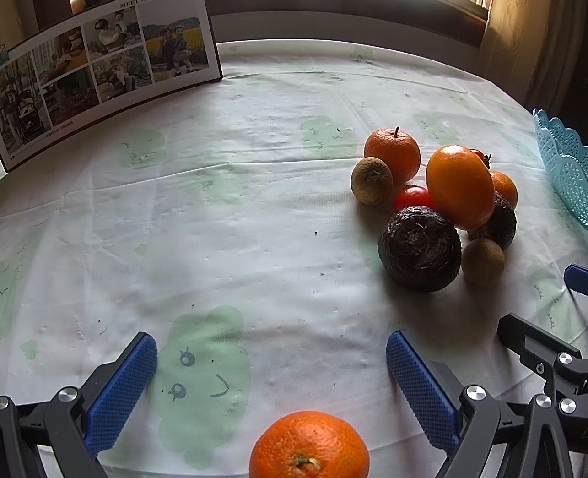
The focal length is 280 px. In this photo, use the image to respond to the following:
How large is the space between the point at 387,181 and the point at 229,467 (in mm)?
160

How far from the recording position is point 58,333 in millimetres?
102

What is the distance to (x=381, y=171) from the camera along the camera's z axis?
153 millimetres

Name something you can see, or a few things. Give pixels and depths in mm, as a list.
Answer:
- clipped photo board (101, 66): 213 mm
- lone tangerine (309, 464): 59 mm
- round table (137, 226): 149 mm

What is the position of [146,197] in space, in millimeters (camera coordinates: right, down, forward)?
(-95, -28, 164)

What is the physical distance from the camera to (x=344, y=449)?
0.207 ft

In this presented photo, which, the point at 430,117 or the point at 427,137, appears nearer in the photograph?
the point at 427,137

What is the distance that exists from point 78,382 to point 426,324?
168 millimetres

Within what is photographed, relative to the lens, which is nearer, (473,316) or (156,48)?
(473,316)

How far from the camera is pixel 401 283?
0.421 ft

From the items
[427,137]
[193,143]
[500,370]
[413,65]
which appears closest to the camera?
[500,370]

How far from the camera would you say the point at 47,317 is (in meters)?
0.106

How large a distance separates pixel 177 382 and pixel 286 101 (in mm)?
254

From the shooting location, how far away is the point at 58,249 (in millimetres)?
134

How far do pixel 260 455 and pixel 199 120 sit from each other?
0.247 meters

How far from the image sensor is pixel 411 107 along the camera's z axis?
0.272 meters

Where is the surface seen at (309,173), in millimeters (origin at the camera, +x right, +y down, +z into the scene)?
(11, -43, 183)

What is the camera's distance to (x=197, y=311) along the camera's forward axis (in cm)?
11.8
